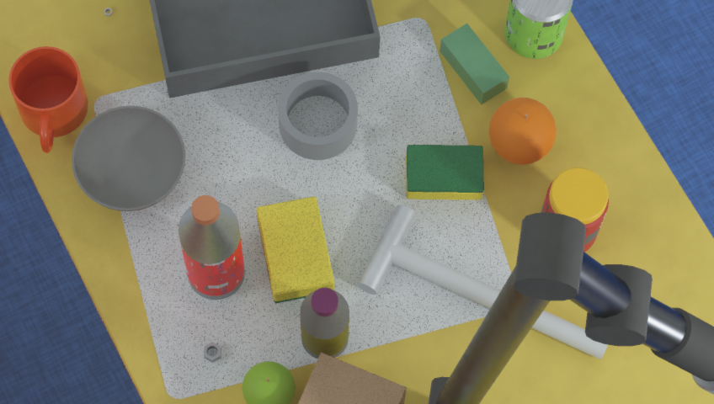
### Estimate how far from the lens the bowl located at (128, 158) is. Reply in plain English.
Along the camera's viewing axis, the bowl located at (128, 158) is 2.26 m out.

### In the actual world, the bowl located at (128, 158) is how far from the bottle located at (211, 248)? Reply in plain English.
The 3D distance between the bowl located at (128, 158) and the bottle located at (211, 248) comes to 0.26 m.

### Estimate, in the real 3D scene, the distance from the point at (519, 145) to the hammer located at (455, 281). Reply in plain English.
In the real scene, the point at (519, 145) and the hammer located at (455, 281) are separated by 0.18 m, point to point.

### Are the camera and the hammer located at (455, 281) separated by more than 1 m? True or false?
true

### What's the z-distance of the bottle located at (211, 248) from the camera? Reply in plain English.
Measured from the camera, the bottle located at (211, 248) is 2.05 m away.

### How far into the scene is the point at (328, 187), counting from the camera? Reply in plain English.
The scene depth at the point at (328, 187) is 2.25 m.

